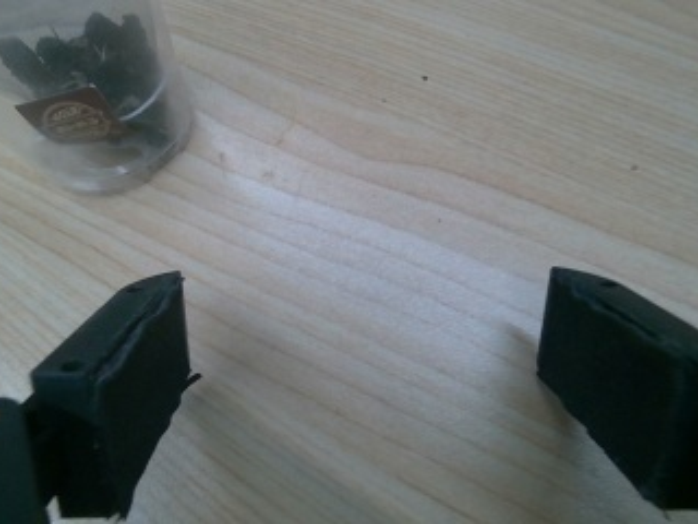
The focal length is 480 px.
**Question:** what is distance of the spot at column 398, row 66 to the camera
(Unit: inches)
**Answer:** The spot at column 398, row 66 sits about 6.0 in away.

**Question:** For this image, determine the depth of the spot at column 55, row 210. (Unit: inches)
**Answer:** About 5.1 in.

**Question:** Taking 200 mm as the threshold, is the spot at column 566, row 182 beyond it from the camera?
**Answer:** no

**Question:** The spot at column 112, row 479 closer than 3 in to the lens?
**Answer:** yes

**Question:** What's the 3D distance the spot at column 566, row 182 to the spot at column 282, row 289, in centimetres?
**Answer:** Close to 8.1 cm.

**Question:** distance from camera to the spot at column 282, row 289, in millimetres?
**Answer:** About 116 mm from the camera.

